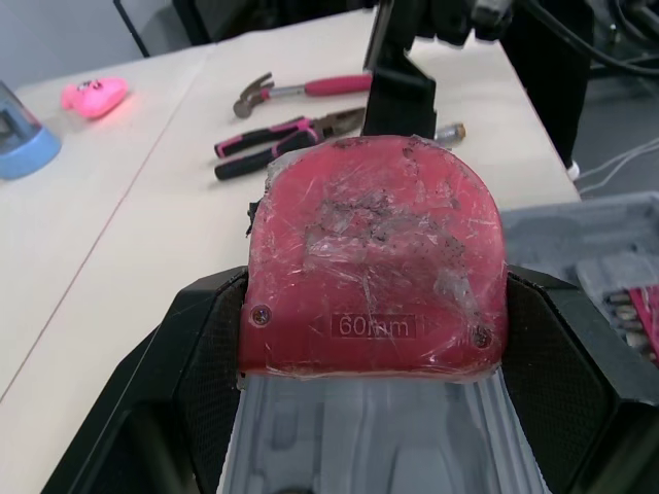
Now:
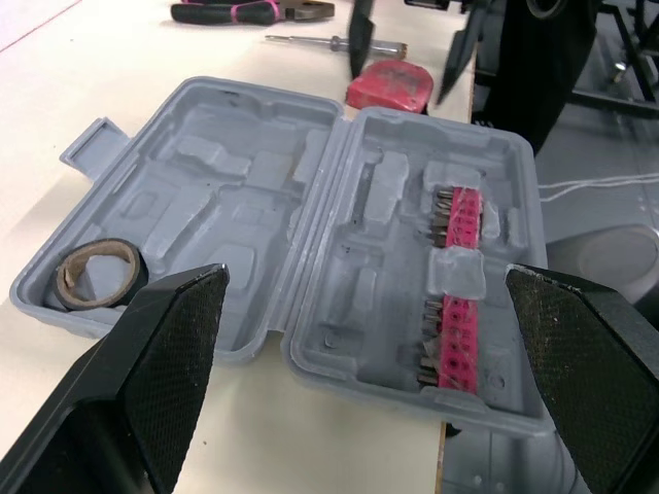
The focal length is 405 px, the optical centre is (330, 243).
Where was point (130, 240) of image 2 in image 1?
[297, 482]
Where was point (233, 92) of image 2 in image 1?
hidden
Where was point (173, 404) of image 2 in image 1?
on the gripper
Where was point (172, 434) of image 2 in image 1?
on the gripper
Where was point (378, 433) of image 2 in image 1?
out of view
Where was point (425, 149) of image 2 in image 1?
[553, 243]
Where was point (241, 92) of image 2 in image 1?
hidden
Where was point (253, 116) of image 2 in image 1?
hidden
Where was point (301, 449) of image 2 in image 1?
out of view
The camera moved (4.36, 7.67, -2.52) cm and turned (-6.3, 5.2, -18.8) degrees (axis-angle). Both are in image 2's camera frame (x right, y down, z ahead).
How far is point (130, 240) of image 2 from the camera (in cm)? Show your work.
Match in image 1: (297, 482)
Lens distortion: small
Without the rotation = (297, 482) rotated by (6.3, -5.2, 18.8) degrees = (197, 402)
Parallax in y = 402 - 240 = 162 px
Pixels from centre = 402 - 243 = 159 px
Depth = (focal length * move down - pixels from centre * move ahead) / parallax = (405 * 7.67 - 159 * (-2.52)) / 162 = (3106.35 - (-400.68)) / 162 = 3507.03 / 162 = 21.6 cm
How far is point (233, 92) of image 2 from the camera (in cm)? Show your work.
Match in image 1: hidden, so can't triangulate
Depth by eye ~ 28.8 cm
